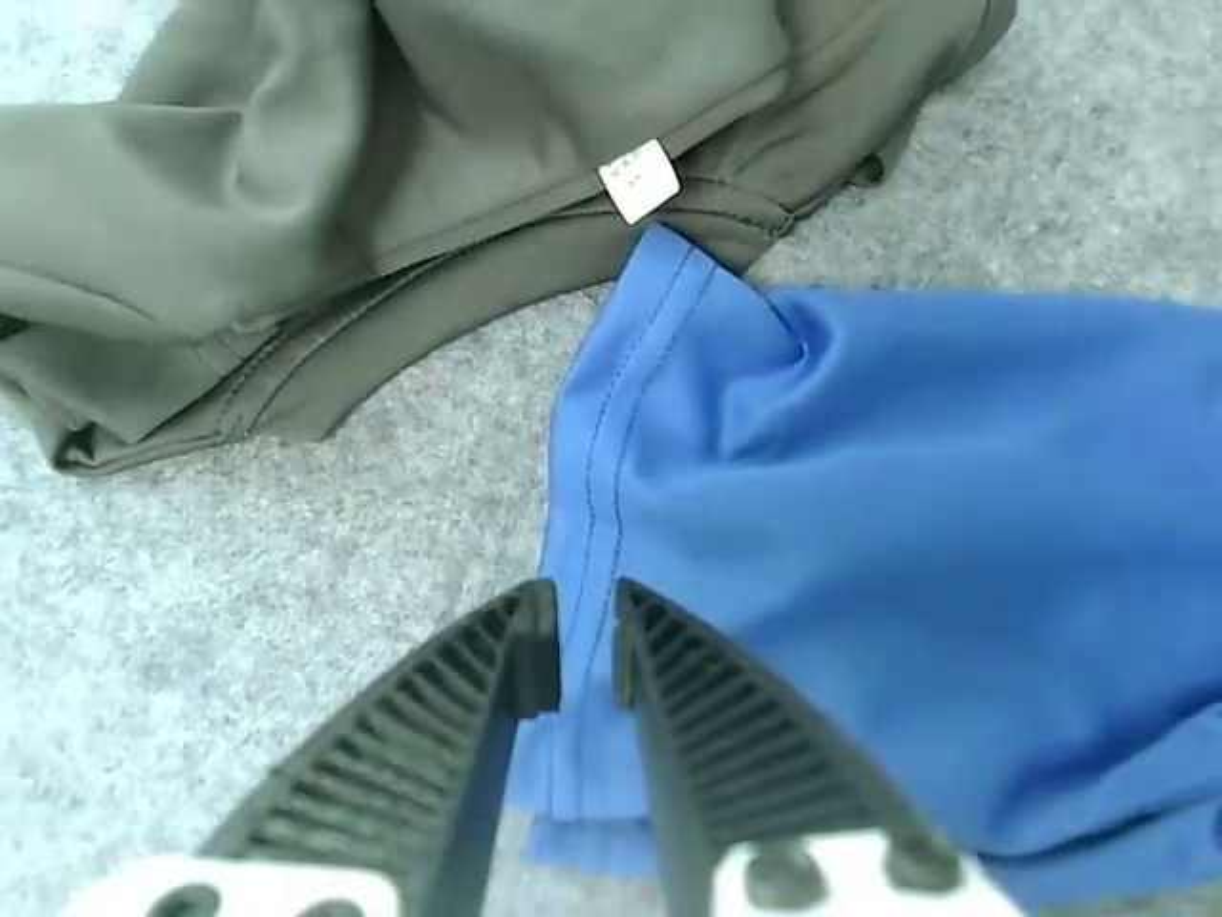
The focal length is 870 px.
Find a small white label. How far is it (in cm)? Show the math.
Location: (636, 178)
Endpoints: (611, 198), (672, 166)
Size in pixels = √((672 - 611)² + (198 - 166)²) = 69 px
Actual size ≈ 1.4 cm
Depth = focal length × actual size / size in pixels = 870 × 1.4 / 69 = 17.7 cm
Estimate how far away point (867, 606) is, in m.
0.18
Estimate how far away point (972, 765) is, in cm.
18.3
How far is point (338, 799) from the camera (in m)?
0.09
